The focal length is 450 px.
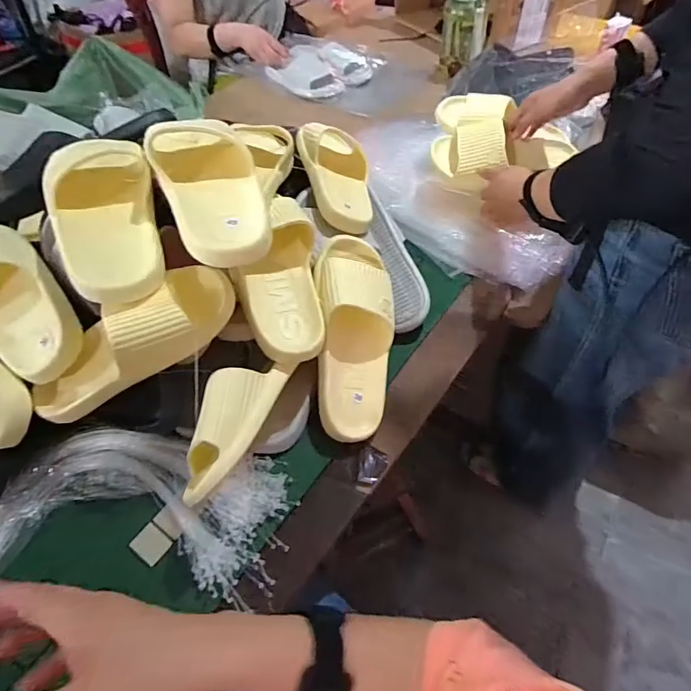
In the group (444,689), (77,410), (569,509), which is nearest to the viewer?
(444,689)

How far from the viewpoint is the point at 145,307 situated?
1.513ft

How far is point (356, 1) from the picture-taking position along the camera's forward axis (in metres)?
2.32

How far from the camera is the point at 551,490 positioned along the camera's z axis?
1150 millimetres

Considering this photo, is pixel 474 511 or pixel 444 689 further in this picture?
pixel 474 511

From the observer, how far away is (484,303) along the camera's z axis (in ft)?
2.19

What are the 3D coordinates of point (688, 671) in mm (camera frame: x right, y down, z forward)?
(718, 679, 928)

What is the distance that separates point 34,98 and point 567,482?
175.2cm

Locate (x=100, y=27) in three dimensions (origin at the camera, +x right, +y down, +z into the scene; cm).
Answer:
(-101.5, -133.1, 190.3)

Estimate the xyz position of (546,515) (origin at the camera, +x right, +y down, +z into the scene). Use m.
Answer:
(0.517, 0.433, 1.146)

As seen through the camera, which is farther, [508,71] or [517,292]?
[508,71]

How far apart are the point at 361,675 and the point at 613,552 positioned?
3.333 feet

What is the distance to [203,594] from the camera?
0.47 m

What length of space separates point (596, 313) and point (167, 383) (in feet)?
1.74

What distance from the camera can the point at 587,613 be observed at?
3.361 ft

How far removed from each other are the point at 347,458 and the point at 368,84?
96.5 centimetres

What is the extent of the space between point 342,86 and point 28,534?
1060 mm

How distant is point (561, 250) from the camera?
71.5 cm

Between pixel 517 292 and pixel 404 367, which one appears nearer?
pixel 404 367

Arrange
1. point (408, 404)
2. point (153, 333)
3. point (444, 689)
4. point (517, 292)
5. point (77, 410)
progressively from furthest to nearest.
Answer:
point (517, 292), point (408, 404), point (77, 410), point (153, 333), point (444, 689)

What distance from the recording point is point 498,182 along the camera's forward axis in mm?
638

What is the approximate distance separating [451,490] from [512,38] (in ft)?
3.98

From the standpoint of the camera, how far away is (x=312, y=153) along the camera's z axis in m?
0.64
